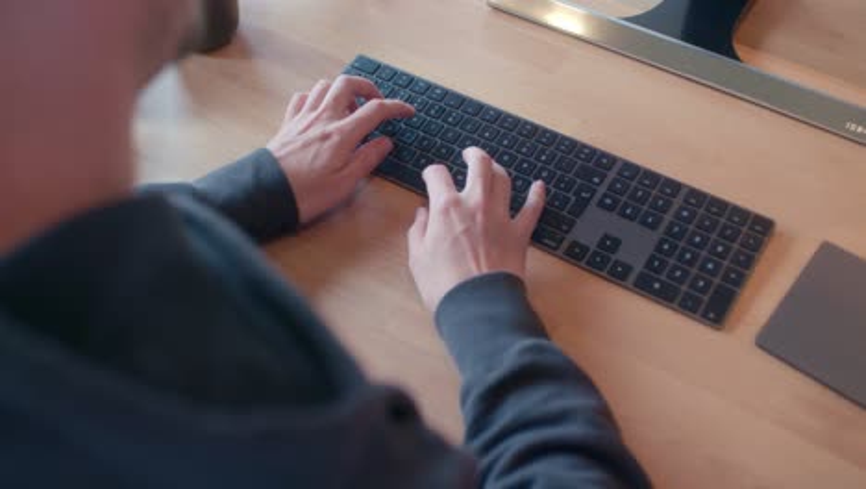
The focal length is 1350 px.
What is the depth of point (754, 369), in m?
1.090
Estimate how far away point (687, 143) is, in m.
1.242
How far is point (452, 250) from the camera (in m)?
1.137
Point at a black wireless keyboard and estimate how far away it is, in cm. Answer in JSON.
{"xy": [581, 197], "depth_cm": 118.0}
